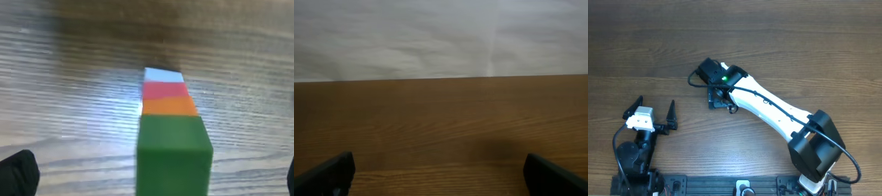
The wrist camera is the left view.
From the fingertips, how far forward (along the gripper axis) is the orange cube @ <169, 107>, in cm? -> 2.8 cm in the pointing direction.
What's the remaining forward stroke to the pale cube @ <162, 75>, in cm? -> Around 8.4 cm to go.
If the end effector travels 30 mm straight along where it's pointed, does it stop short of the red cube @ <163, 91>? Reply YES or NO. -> YES
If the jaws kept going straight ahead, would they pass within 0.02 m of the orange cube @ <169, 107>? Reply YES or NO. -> YES
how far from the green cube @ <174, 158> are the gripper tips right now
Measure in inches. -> That's about 0.7 in.
